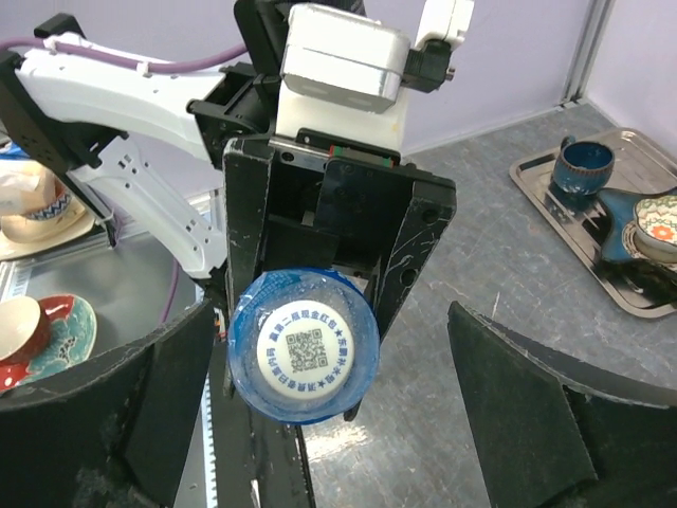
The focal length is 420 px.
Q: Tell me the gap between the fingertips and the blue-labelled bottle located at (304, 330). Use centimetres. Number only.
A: 2.5
